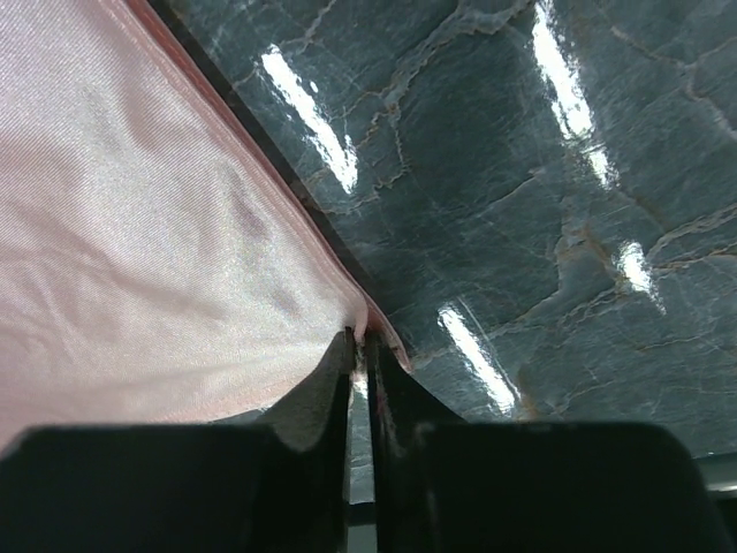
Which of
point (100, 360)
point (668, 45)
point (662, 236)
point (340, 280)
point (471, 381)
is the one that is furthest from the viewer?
point (100, 360)

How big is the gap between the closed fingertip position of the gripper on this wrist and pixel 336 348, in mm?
24

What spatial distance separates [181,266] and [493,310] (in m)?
0.099

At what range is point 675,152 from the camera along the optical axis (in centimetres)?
9.9

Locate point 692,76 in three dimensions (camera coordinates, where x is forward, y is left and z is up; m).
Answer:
(0.089, -0.066, 0.040)

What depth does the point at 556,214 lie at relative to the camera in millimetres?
113

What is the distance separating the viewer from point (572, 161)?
104 mm

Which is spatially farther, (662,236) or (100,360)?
(100,360)

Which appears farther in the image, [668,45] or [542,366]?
[542,366]

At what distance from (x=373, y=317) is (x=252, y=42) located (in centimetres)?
8.4

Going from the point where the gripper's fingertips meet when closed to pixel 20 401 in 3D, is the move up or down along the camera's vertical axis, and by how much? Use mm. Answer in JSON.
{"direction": "down", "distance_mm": 40}

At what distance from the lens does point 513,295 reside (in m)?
0.131

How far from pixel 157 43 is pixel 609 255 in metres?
0.122

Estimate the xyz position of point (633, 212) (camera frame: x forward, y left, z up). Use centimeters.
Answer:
(10.9, -6.5, 1.6)

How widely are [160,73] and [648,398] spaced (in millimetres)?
173

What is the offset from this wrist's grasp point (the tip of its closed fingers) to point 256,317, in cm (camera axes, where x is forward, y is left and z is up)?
(0.4, 3.5, 0.7)

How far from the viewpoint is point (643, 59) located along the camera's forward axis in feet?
0.292

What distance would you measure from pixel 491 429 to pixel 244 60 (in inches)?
3.85

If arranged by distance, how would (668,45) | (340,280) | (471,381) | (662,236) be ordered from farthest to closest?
(471,381)
(340,280)
(662,236)
(668,45)

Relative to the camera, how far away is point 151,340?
0.171 meters

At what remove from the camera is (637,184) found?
10.5cm

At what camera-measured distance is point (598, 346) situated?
0.138m

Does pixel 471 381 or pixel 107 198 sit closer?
pixel 107 198

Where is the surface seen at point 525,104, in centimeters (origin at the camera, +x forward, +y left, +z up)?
(9.8, -3.5, 3.8)

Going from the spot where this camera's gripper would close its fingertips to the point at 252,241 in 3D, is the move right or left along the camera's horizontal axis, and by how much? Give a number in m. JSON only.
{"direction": "left", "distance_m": 0.031}

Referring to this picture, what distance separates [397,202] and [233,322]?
7.5cm

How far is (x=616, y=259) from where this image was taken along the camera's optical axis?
0.118 meters
